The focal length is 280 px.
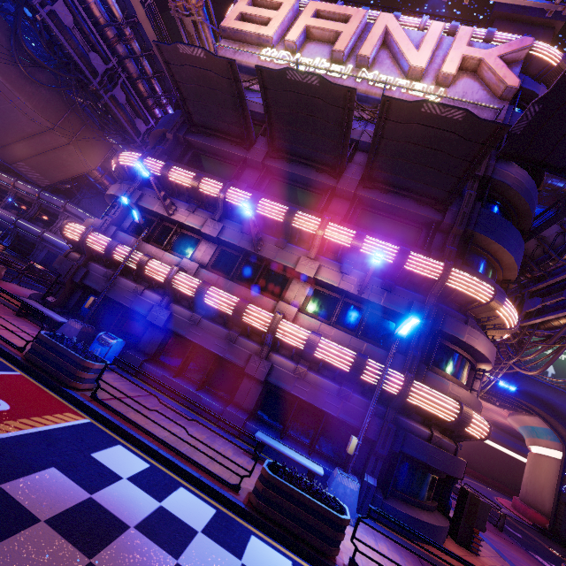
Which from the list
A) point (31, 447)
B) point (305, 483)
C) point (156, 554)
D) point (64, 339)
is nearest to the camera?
point (156, 554)

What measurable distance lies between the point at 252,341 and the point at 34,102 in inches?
906

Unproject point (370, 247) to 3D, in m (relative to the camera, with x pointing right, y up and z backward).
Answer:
(3.62, 1.47, -11.64)

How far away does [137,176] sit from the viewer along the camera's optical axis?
579 inches

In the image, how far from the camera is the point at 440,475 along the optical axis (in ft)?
35.9

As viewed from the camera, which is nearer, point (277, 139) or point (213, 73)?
point (213, 73)

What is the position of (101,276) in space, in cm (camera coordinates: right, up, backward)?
(-866, 32, -1349)

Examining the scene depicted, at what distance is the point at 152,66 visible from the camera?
71.4ft

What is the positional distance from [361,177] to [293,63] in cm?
760

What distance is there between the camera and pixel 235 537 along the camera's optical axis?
561 cm

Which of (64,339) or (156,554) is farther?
(64,339)

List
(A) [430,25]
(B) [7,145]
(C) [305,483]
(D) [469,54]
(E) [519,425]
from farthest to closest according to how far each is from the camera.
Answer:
(E) [519,425]
(B) [7,145]
(A) [430,25]
(D) [469,54]
(C) [305,483]

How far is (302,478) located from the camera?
6.79m

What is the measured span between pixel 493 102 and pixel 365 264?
9.68 m

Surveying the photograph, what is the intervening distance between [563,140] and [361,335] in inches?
437

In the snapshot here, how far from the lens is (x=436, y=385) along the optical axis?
10.6 m

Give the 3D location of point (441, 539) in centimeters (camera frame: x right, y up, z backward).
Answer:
(567, -914, -1010)

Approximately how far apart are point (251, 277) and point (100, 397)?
7383 millimetres

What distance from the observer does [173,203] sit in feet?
45.8

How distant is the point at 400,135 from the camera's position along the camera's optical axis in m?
10.8

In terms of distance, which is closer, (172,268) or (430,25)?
(172,268)

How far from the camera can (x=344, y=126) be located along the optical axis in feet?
36.9

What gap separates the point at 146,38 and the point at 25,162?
1363cm
